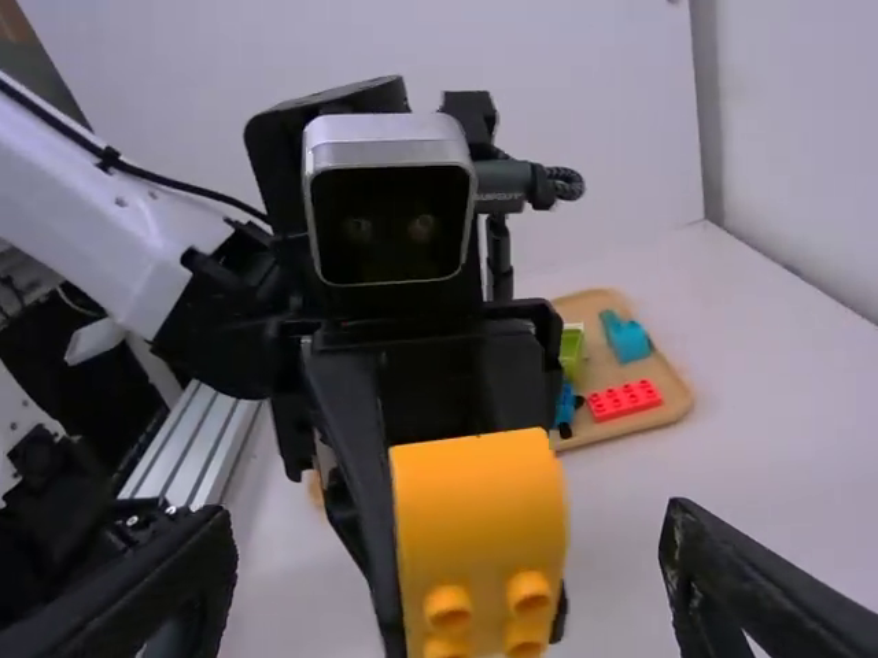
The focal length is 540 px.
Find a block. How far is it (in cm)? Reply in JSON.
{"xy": [482, 528], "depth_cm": 9.6}
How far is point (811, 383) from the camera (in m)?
0.47
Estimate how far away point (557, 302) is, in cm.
71.1
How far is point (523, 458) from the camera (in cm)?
10.0
